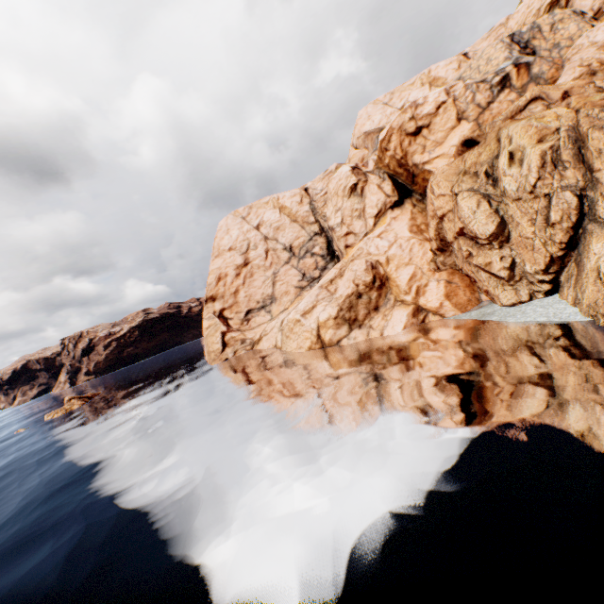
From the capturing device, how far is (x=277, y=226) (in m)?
62.5

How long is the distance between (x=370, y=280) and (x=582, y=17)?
40877 mm

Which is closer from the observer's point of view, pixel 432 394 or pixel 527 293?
pixel 432 394

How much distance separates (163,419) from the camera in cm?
3006

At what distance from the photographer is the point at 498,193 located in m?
24.4

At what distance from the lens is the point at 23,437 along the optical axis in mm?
45062

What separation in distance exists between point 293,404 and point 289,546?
39.0 ft

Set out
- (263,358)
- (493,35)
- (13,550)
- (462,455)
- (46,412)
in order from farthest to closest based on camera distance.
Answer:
(46,412)
(493,35)
(263,358)
(13,550)
(462,455)

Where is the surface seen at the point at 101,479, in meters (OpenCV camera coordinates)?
(-14.28, 12.66, 21.50)

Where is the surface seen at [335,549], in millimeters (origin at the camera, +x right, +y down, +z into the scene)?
(1114, 8235, 10039)

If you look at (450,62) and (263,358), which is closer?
(263,358)

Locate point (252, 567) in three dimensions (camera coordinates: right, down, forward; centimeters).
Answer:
(-172, 920, 1046)

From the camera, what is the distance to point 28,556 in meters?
15.6

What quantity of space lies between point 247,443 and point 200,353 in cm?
5147

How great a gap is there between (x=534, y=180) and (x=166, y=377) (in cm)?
5471

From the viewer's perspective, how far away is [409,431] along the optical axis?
14.7 meters

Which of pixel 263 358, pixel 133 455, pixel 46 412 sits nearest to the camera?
pixel 133 455

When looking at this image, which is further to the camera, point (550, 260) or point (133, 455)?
point (133, 455)

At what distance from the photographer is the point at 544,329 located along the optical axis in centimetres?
2038

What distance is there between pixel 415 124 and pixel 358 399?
3770cm

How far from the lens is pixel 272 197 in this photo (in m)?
64.2

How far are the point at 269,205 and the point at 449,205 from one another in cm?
4393

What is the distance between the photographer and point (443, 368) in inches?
786
